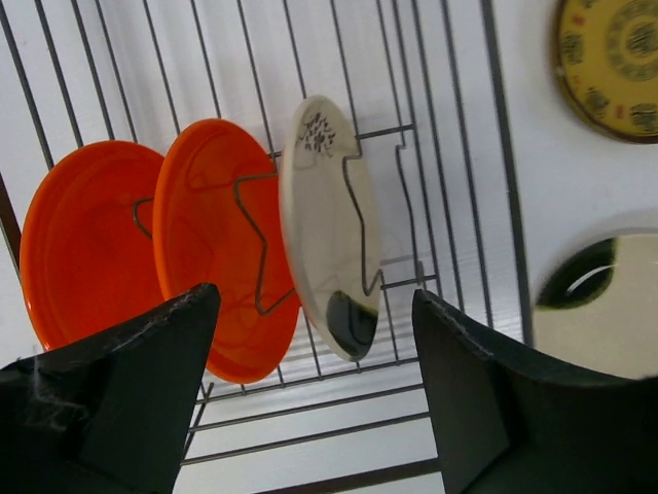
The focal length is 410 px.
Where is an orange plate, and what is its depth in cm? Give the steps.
Position in the image: (204, 239)
Opposite edges: (197, 122), (246, 383)
Size in the image = √((246 - 197)² + (383 - 122)²) = 266 px
Actual size ≈ 13.8 cm
Distance = focal length · actual size / size in the image = 410 · 13.8 / 266 = 21.3 cm
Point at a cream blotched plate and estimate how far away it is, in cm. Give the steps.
Position in the image: (321, 223)
Opposite edges: (314, 96), (347, 359)
Size in the image = √((347 - 314)² + (359 - 96)²) = 265 px
Actual size ≈ 13.7 cm
Distance = focal length · actual size / size in the image = 410 · 13.7 / 265 = 21.2 cm
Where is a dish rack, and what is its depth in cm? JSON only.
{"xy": [138, 69], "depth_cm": 28.9}
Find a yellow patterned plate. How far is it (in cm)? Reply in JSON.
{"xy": [607, 38], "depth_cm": 28.6}
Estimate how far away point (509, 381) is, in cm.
6.8
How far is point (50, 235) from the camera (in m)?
0.18
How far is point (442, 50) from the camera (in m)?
0.29
